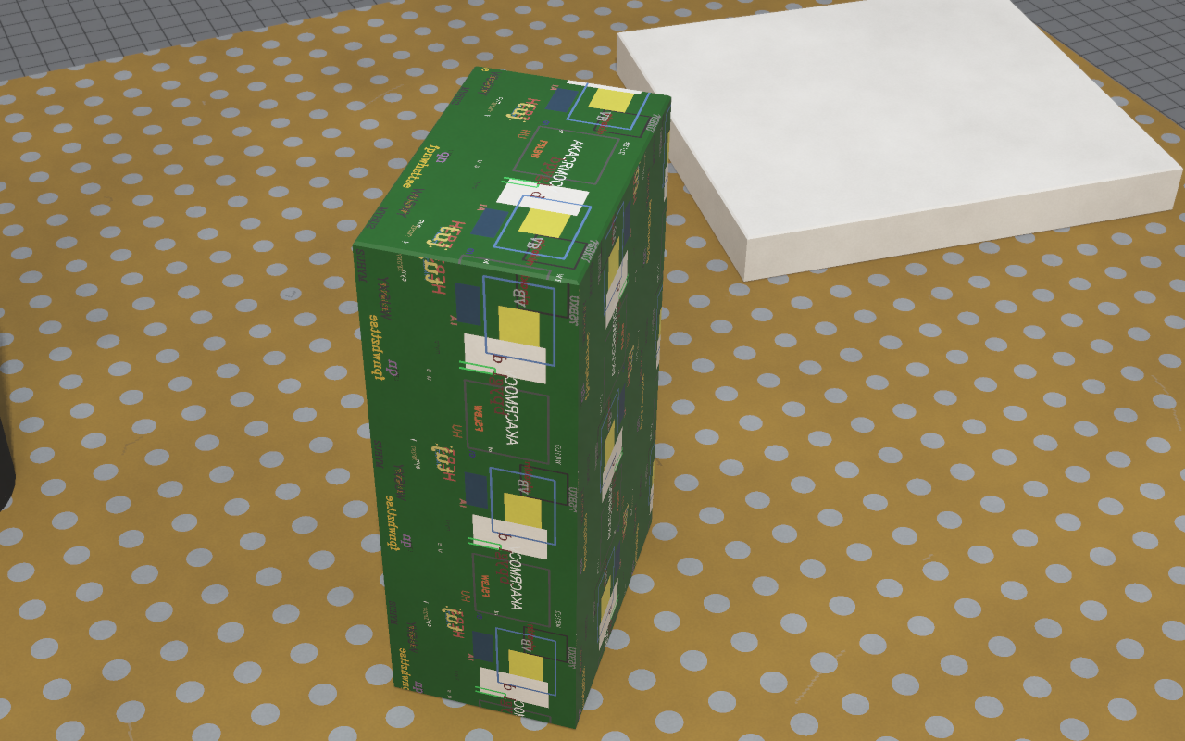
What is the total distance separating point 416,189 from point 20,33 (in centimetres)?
190.8

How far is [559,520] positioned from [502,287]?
7.8cm

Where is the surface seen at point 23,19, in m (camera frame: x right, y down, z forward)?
(-0.739, -0.455, 2.213)

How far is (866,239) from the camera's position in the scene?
0.708m

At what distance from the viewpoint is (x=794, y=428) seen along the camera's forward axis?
63.3 cm

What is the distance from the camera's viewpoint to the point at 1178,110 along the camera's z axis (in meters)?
2.068

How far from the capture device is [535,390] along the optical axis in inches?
17.34

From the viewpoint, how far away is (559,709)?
1.701 feet

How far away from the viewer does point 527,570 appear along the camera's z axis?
1.587ft

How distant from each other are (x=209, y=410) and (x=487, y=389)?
0.736 feet

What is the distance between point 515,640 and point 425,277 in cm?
13.0

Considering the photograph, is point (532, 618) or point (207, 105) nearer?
point (532, 618)

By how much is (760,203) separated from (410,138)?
0.177 meters

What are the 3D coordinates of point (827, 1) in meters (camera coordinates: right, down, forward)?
(0.124, -0.195, 0.898)

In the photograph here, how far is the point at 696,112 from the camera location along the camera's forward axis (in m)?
0.765

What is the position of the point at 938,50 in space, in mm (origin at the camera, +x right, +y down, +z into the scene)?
(165, -152, 812)

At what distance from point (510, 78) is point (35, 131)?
379mm

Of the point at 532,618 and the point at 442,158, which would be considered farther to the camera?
the point at 532,618

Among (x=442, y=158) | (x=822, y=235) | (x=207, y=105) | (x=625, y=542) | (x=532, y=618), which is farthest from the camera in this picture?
(x=207, y=105)

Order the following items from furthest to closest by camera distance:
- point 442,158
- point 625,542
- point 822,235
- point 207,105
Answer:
point 207,105, point 822,235, point 625,542, point 442,158

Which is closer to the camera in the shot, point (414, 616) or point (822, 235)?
point (414, 616)

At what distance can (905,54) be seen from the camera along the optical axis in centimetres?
80.9

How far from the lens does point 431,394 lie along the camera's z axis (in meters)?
0.452
